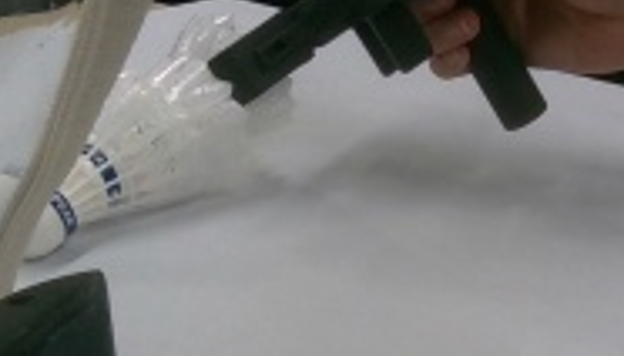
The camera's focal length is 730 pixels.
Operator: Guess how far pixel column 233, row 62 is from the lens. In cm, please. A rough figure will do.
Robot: 31 cm.
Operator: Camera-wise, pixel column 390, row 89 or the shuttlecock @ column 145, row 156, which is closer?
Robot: The shuttlecock @ column 145, row 156.
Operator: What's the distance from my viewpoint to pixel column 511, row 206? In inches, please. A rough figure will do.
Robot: 14 in.
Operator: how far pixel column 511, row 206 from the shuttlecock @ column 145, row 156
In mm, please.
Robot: 174 mm.
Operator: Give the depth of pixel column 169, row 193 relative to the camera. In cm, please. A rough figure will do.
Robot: 31 cm.
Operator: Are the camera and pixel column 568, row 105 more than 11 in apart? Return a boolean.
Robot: True
